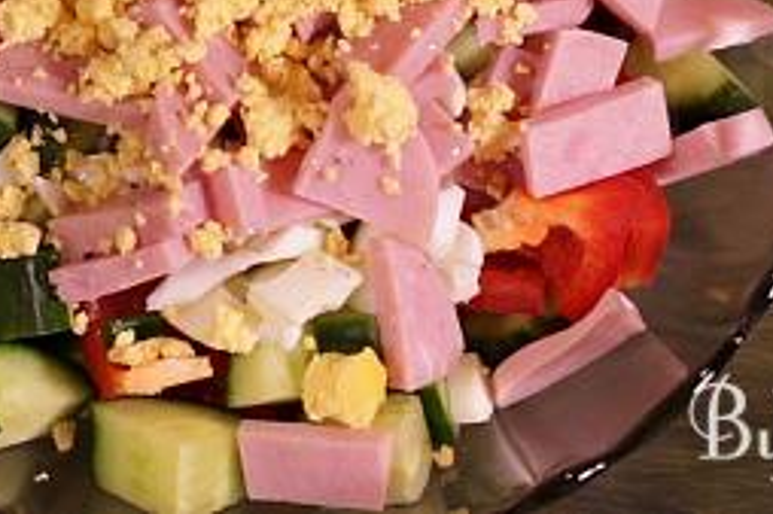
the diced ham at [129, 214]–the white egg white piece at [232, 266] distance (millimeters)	21
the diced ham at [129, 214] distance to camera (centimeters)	53.8
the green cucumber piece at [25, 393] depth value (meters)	0.551
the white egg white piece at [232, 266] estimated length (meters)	0.033
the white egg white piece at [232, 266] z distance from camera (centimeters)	54.2
